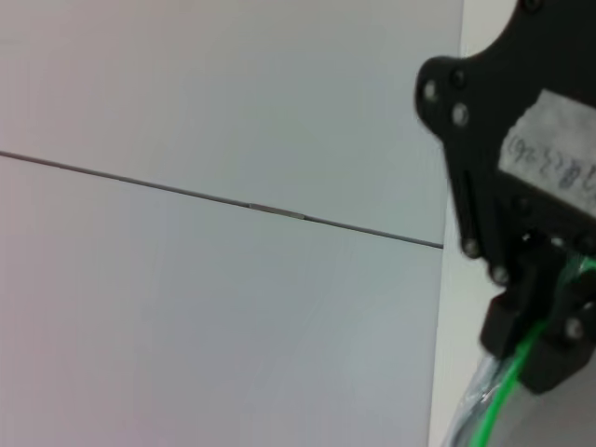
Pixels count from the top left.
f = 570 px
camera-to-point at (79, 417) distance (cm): 36.3
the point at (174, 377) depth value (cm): 38.0
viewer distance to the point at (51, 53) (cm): 42.0
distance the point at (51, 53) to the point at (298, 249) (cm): 23.1
